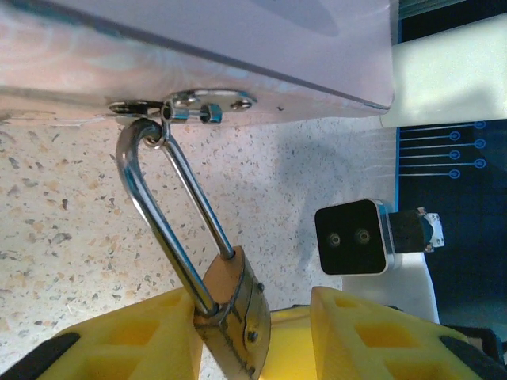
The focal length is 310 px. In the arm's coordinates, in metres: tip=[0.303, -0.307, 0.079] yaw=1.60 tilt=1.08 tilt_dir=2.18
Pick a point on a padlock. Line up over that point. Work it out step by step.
Padlock: at (234, 305)
Going straight down, the gripper lands at: (257, 302)
Gap right in the picture ~ -0.017 m
Gap up in the picture ~ 0.004 m
Picture right, in the arm's axes = (cos(yaw), sin(yaw)) = (cos(1.60), sin(1.60)) = (-0.029, 1.000)
Picture up, in the arm's axes = (-sin(yaw), cos(yaw)) = (-1.000, -0.029)
Move = gap right * picture right + gap up * picture up = -0.017 * (-0.029, 1.000) + 0.004 * (-1.000, -0.029) = (-0.004, -0.017) m
Target = tip + move = (0.303, -0.307) + (-0.004, -0.017) = (0.299, -0.324) m
Length of the move = sqrt((-0.004)**2 + (-0.017)**2) = 0.017 m
Lined up to begin with (within 0.02 m)? 0.017 < 0.02, so yes
